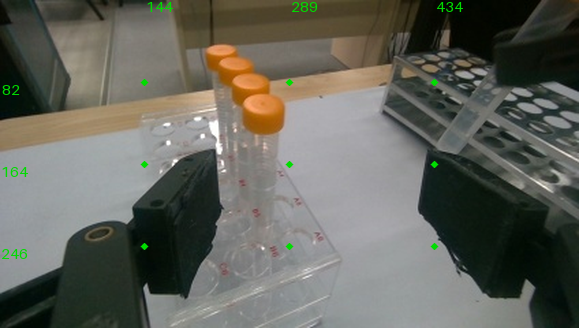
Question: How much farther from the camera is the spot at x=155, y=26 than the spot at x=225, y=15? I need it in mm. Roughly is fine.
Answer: 1281

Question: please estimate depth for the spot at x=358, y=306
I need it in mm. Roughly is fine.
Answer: 193

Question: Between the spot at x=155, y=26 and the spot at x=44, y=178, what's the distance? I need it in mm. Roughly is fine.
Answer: 2835

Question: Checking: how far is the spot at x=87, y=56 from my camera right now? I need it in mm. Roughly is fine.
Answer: 2055

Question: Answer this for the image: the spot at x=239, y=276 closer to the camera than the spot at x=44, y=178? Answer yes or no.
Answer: Yes.

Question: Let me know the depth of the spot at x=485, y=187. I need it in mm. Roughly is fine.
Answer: 73

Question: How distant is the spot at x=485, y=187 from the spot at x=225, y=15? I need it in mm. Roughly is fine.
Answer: 1476

